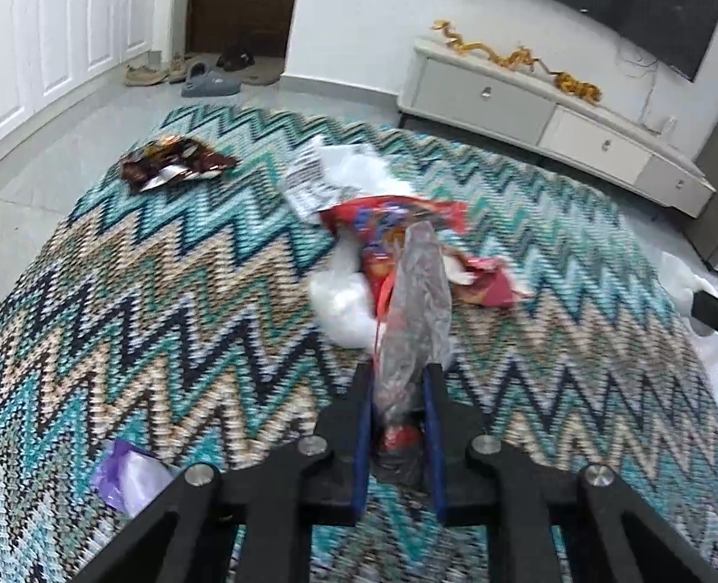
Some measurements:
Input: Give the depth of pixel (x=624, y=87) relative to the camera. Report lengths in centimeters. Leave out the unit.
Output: 131.0
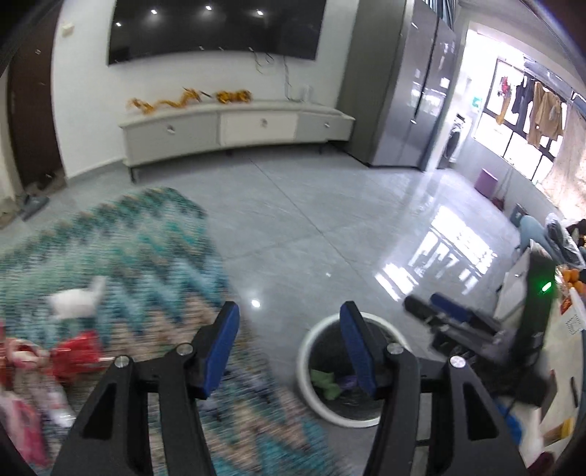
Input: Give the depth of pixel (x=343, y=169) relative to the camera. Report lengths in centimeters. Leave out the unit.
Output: 168.9
